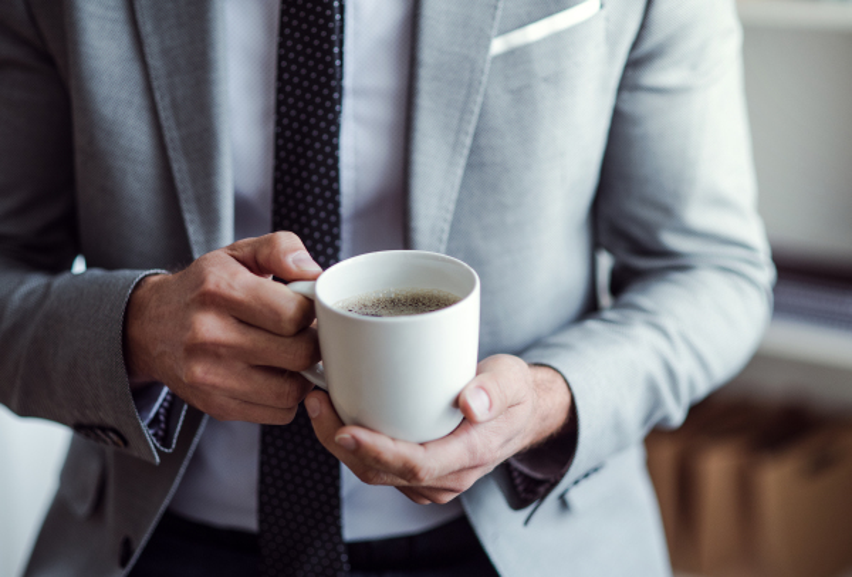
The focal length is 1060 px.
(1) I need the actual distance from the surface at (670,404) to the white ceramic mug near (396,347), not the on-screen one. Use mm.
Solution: 296
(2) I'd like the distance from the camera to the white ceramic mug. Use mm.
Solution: 526
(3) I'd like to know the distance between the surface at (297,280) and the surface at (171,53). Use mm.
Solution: 233
